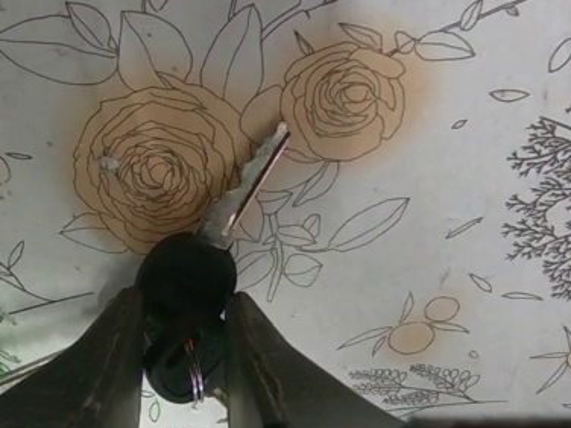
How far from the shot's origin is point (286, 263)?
15.9 cm

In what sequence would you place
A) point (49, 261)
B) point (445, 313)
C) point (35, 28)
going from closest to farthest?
point (35, 28) < point (49, 261) < point (445, 313)

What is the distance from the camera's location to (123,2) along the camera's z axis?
0.125 metres

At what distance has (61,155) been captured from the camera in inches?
5.46

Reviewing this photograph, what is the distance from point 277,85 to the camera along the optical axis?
0.451ft

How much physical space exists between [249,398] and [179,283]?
6.5cm

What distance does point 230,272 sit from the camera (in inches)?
6.00

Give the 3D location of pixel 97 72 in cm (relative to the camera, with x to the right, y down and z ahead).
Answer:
(-3.9, -2.9, 13.1)

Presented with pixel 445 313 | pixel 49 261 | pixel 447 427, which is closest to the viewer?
pixel 447 427

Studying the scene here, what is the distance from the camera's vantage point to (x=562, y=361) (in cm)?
18.3

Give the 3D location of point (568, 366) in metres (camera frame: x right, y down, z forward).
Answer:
(0.073, 0.040, 0.184)

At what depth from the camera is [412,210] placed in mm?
156

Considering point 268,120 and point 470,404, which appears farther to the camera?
point 470,404

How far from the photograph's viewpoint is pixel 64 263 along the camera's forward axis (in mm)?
152

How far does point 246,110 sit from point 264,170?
0.048ft

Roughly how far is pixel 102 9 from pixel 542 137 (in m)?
0.097

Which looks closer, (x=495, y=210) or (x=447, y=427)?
(x=447, y=427)

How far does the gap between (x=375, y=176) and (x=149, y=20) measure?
6.0 cm

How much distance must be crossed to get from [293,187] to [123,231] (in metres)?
0.040

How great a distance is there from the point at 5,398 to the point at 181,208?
7.3 cm

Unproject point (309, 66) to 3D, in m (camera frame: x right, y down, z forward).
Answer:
(0.004, -0.030, 0.137)

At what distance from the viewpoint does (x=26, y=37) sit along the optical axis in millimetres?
126

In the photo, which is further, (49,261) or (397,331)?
(397,331)
